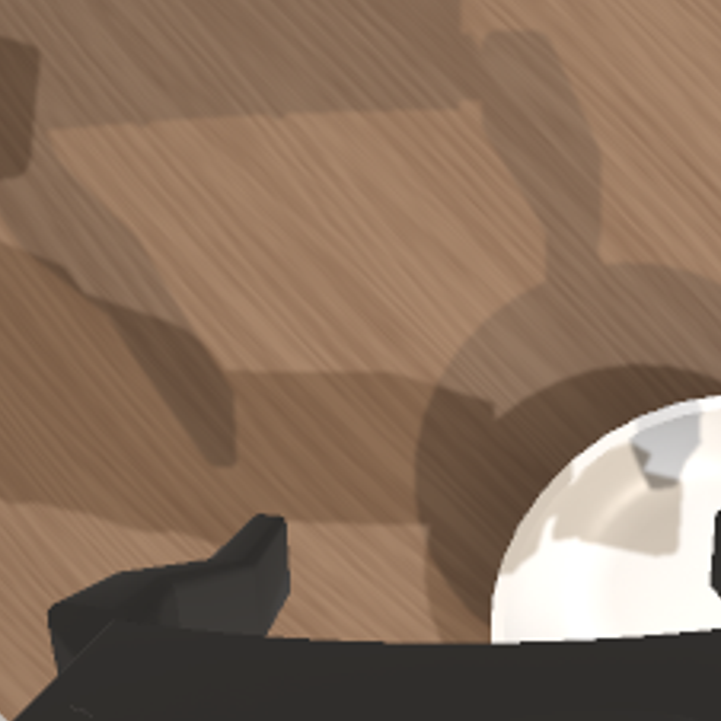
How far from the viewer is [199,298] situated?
186mm

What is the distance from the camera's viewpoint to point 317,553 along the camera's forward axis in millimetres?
190

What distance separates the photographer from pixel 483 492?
182 millimetres

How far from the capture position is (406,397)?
0.182 m

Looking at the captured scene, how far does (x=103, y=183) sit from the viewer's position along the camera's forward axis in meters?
0.186

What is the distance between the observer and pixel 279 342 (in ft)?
0.606

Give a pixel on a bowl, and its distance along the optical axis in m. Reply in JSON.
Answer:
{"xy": [658, 518], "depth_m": 0.174}

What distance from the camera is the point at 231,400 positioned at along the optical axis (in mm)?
188

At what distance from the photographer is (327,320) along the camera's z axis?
18.2 cm

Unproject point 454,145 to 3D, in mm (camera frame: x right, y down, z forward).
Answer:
(22, -52, 174)

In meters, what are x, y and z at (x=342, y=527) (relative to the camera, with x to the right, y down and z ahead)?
(-0.005, 0.043, 0.188)
